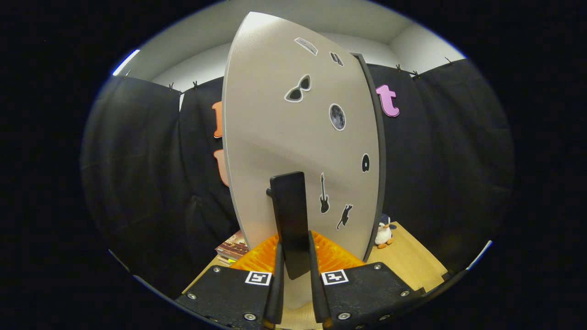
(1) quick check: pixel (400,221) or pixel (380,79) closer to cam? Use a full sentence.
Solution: Of pixel (400,221) and pixel (380,79), the one in front from the camera's view is pixel (380,79).
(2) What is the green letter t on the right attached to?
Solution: The letter t on the right is pink or purple rather than green, and it appears against the dark curtain.
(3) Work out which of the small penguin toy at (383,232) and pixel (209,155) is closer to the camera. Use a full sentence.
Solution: In the depth comparison of the small penguin toy at (383,232) and pixel (209,155), the closer one is the small penguin toy at (383,232).
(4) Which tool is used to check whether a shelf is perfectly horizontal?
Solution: A spirit level
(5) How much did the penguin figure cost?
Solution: The photo can't show what the penguin figure cost.
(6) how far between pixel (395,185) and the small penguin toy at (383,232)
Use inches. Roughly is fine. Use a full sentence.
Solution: Measured in 3D, the distance from pixel (395,185) to the small penguin toy at (383,232) is 15 inches.
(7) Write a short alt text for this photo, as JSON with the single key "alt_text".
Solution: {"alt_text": "Fisheye view past a gripper toward a tall pale panel with black stickers, in front of dark curtains"}
